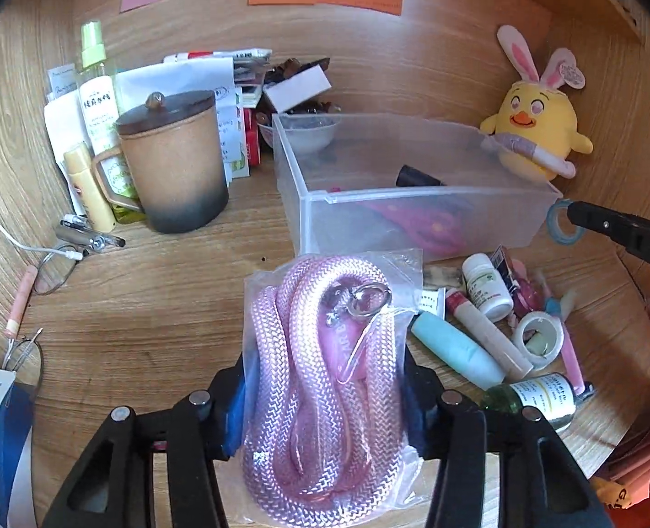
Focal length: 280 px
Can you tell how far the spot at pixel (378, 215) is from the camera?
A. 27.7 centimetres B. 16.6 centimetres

B.

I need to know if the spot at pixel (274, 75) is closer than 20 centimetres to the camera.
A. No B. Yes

A.

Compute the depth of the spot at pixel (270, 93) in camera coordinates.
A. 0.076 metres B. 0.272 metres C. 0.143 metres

B.

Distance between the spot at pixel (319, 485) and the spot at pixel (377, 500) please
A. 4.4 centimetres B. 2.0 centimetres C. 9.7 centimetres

B.

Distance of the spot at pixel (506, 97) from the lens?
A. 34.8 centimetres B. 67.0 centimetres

A.

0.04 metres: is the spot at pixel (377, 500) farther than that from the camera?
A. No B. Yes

B.

